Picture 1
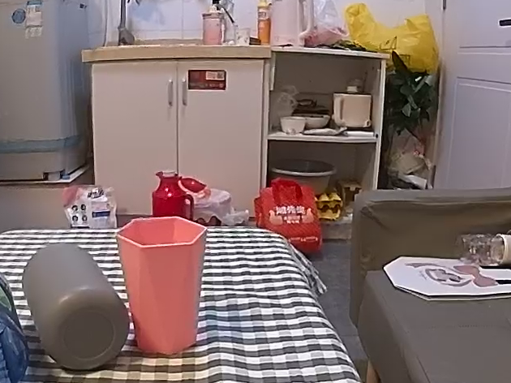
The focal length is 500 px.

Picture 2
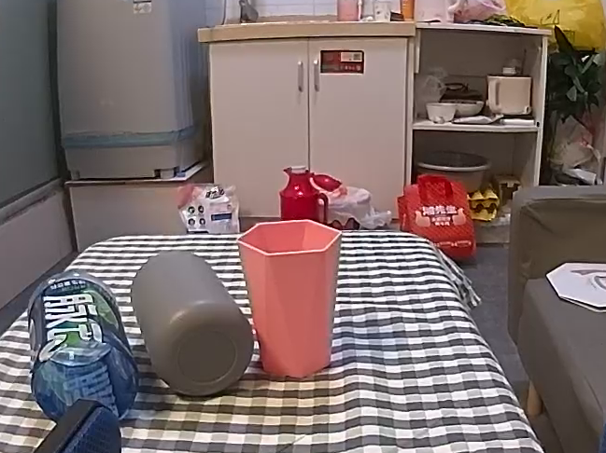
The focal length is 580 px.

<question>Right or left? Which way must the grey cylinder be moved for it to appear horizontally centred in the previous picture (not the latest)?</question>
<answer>right</answer>
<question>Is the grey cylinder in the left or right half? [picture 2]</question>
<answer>left</answer>
